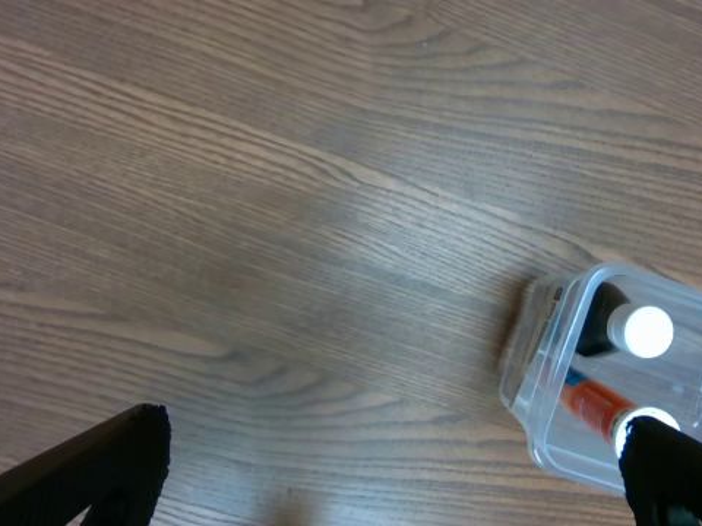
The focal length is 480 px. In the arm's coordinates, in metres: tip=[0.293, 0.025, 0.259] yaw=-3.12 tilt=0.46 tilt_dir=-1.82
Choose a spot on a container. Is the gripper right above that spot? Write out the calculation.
Container: at (692, 382)
Where the gripper would land: (346, 305)
Error right in the picture ≈ 0.289 m
Error up in the picture ≈ -0.065 m
Picture right, in the arm's axes = (cos(yaw), sin(yaw)) = (cos(-3.12), sin(-3.12)) = (-1.000, -0.022)
Picture up, in the arm's axes = (-sin(yaw), cos(yaw)) = (0.022, -1.000)
Move = error right * picture right + error up * picture up = 0.289 * (-1.000, -0.022) + (-0.065) * (0.022, -1.000) = (-0.290, 0.059) m
New position = tip + move = (0.293, 0.025) + (-0.290, 0.059) = (0.003, 0.084) m
Distance to move = sqrt((-0.290)^2 + 0.059^2) = 0.296 m
Lined up (within 0.02 m)? 0.296 >= 0.02, so no
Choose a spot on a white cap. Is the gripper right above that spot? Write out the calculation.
White cap: at (641, 328)
Where the gripper would land: (346, 305)
Error right in the picture ≈ 0.161 m
Error up in the picture ≈ -0.002 m
Picture right, in the arm's axes = (cos(yaw), sin(yaw)) = (cos(-3.12), sin(-3.12)) = (-1.000, -0.022)
Picture up, in the arm's axes = (-sin(yaw), cos(yaw)) = (0.022, -1.000)
Move = error right * picture right + error up * picture up = 0.161 * (-1.000, -0.022) + (-0.002) * (0.022, -1.000) = (-0.161, -0.002) m
New position = tip + move = (0.293, 0.025) + (-0.161, -0.002) = (0.132, 0.023) m
Distance to move = sqrt((-0.161)^2 + (-0.002)^2) = 0.161 m
Lined up (within 0.02 m)? 0.161 >= 0.02, so no
